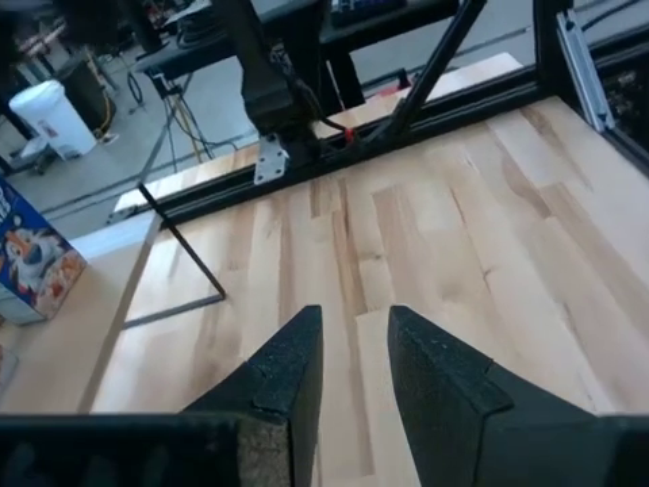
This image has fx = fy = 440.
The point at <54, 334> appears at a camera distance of 35.5 cm.
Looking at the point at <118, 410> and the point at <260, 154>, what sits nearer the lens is the point at <118, 410>.
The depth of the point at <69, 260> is 39.7 cm.
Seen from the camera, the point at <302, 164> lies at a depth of 66.3 cm.
